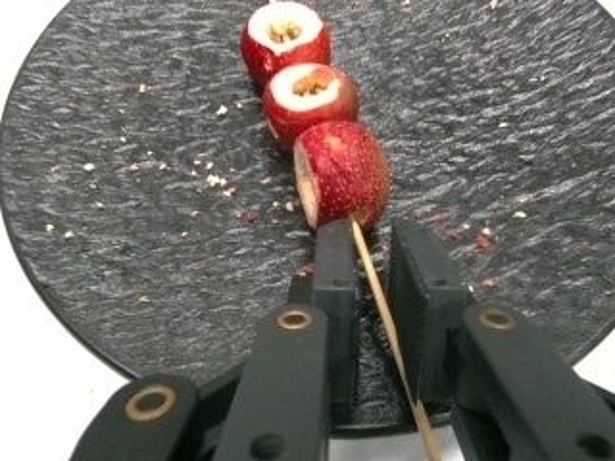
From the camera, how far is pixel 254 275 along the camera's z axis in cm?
11.7

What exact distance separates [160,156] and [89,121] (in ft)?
0.083

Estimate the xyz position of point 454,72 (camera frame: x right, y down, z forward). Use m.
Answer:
(0.055, -0.059, 0.152)

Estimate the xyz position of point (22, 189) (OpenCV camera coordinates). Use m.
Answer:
(-0.080, -0.012, 0.119)

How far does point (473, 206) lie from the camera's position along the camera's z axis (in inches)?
4.94

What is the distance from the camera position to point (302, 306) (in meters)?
0.070

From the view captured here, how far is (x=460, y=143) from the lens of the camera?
0.138 metres

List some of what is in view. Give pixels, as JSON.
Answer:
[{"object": "skewer", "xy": [377, 291]}]

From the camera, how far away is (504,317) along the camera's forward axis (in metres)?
0.067

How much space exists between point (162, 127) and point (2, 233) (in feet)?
0.203

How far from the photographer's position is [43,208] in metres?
0.118

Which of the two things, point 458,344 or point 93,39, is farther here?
point 93,39

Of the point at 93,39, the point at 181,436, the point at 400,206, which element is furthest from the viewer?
the point at 93,39

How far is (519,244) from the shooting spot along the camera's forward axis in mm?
116

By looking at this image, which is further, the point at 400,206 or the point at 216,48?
the point at 216,48

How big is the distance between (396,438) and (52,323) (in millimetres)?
102

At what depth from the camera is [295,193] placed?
0.132 m

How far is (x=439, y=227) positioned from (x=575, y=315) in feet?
0.138
